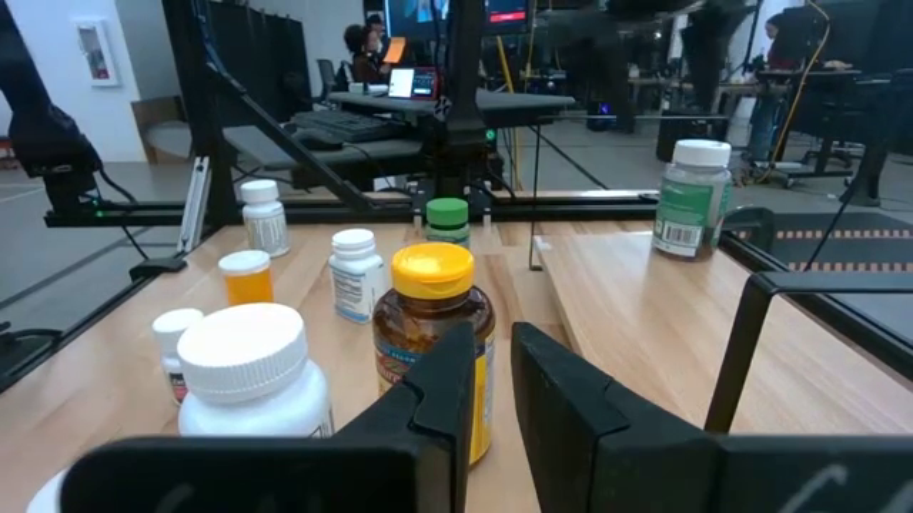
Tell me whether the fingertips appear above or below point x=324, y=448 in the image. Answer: above
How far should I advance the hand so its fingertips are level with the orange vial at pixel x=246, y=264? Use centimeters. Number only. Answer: 30.2
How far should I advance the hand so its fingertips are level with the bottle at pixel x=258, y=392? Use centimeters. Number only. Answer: 6.0
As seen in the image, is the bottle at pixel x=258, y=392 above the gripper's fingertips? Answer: no
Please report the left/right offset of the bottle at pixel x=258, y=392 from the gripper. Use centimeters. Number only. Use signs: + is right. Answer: -9.0
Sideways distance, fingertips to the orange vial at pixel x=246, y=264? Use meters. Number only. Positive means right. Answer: -0.203
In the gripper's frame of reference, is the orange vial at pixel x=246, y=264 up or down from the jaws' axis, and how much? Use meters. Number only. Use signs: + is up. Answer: -0.100
